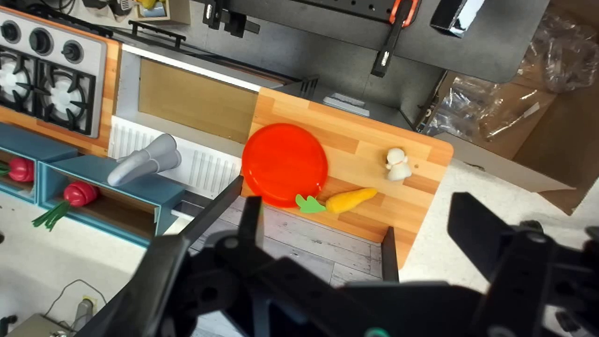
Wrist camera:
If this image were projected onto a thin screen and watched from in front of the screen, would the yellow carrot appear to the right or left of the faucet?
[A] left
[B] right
B
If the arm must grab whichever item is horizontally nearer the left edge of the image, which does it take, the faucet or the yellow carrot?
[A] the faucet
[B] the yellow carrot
A
